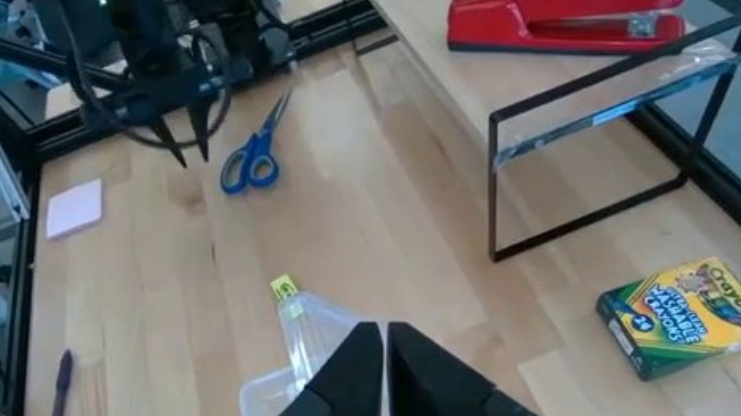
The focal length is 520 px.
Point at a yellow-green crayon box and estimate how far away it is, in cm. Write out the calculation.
Position in the image: (686, 317)
Endpoints: (673, 268), (701, 357)
Size in the image = sqrt((701 - 673)**2 + (357 - 268)**2) = 93 px
Physical size ~ 7.7 cm
Distance = focal length * physical size / size in the image = 520 * 7.7 / 93 = 43.1 cm
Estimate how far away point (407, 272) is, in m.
0.517
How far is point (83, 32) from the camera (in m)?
0.438
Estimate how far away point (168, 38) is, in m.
0.501
